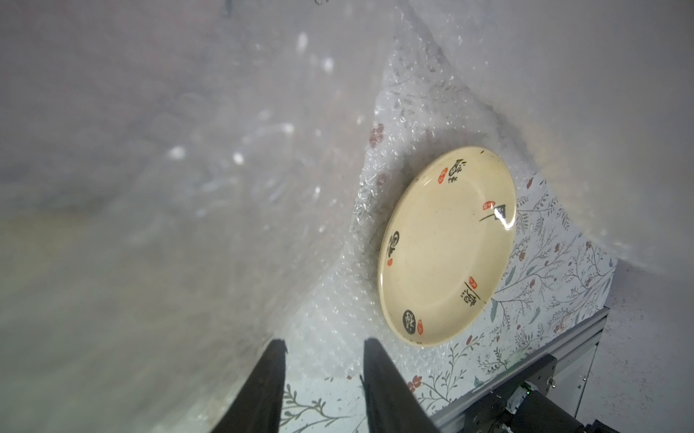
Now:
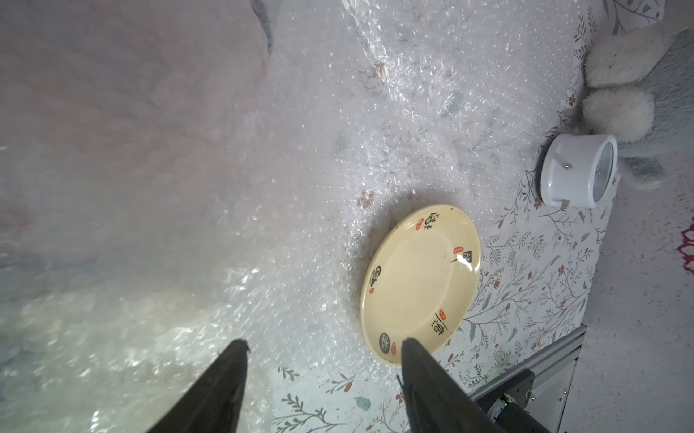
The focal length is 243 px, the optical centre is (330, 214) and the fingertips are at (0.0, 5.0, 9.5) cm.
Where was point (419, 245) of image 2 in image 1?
[443, 202]
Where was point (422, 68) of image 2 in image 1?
out of view
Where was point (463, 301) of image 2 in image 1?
[497, 266]
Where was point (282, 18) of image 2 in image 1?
out of view
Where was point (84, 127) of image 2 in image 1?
out of view
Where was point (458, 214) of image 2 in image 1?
[490, 158]
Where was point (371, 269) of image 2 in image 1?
[388, 235]
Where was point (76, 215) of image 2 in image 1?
out of view
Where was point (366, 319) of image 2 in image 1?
[386, 296]
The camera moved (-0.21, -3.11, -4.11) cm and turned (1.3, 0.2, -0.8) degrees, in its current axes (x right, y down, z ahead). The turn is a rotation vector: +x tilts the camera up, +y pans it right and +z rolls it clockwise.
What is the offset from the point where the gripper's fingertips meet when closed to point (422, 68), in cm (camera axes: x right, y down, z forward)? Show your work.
Same point in image 1: out of view, so can't triangulate
Estimated depth ≈ 18.9 cm
Right of the camera ≈ 7.2 cm
Down from the camera ≈ -10.7 cm
From the fingertips = (right, down, depth) - fingertips = (7.2, -10.7, 18.9) - (0.0, 5.0, 9.5) = (7.2, -15.7, 9.4) cm
Between the fingers? no
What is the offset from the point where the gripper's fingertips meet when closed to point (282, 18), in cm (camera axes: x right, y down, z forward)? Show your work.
Same point in image 1: out of view, so can't triangulate
Estimated depth ≈ 14.0 cm
Right of the camera ≈ -2.7 cm
Down from the camera ≈ -10.6 cm
From the fingertips = (right, down, depth) - fingertips = (-2.7, -10.6, 14.0) - (0.0, 5.0, 9.5) = (-2.7, -15.6, 4.5) cm
Between the fingers? no
